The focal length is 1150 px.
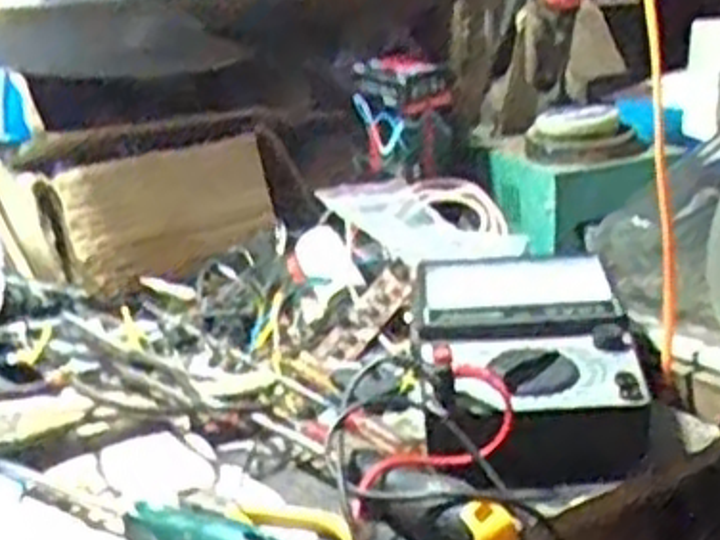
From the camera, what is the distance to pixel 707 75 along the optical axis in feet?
3.02

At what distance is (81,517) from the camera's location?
0.54 meters

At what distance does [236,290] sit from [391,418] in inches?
5.75

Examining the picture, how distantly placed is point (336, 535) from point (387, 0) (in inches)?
19.11

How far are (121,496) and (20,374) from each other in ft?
0.53

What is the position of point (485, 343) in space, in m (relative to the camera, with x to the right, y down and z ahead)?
(0.065, 0.038, 0.594)

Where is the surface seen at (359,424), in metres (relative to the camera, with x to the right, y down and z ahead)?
(0.000, 0.077, 0.571)

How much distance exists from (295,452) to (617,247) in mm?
241

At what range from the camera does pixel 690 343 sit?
25.18 inches

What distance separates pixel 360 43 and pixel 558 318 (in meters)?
0.35

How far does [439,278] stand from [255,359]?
12.0cm

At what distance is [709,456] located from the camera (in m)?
0.57

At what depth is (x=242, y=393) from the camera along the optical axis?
60.7cm

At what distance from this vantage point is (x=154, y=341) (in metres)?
0.71

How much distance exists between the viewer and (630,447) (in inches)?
22.35

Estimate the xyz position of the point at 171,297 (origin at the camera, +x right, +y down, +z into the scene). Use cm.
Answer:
(-11.3, 1.7, 70.3)

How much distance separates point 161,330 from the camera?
718 mm

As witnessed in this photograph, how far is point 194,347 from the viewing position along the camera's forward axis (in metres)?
0.70
